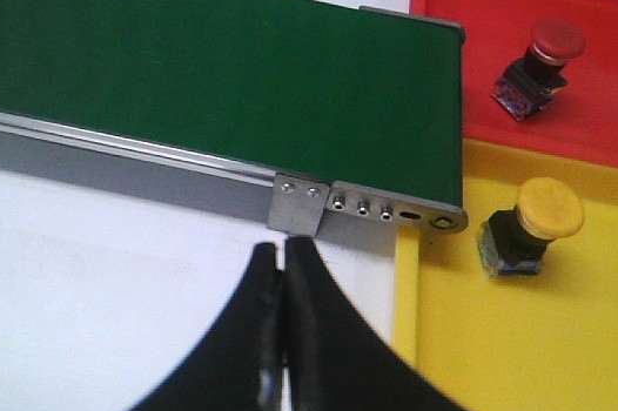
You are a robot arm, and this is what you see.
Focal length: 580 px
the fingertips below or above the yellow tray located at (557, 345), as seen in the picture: above
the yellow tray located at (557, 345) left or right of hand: right
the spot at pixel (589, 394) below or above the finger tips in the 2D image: below
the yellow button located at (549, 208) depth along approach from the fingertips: 8 in
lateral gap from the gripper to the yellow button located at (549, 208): right: 6 in
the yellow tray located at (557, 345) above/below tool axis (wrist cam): down: 7 in
